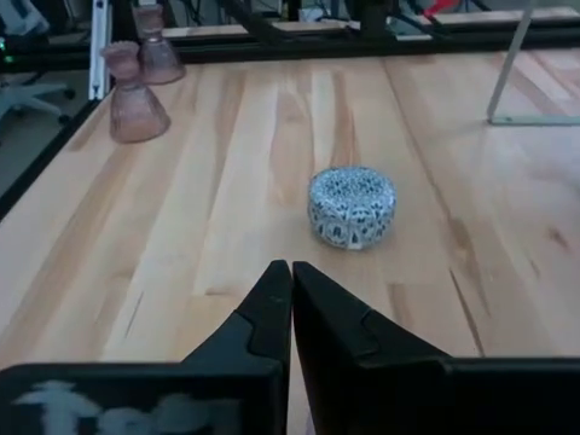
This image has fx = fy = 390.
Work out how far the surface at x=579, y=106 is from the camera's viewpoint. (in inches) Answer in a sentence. Measured from the camera, the surface at x=579, y=106 is 17.1 in away.
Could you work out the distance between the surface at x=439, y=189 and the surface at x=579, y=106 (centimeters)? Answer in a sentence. The segment joining the surface at x=439, y=189 and the surface at x=579, y=106 has a length of 22.3 cm.
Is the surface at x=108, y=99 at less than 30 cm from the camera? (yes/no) no
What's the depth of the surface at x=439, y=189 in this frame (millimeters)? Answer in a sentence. Relative to the camera, the surface at x=439, y=189 sits at a depth of 340 mm.
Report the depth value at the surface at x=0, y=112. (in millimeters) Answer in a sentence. From the viewpoint of this photo, the surface at x=0, y=112 is 2094 mm away.
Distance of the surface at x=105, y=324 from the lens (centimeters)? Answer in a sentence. In camera coordinates, the surface at x=105, y=324 has a depth of 24.4 cm.
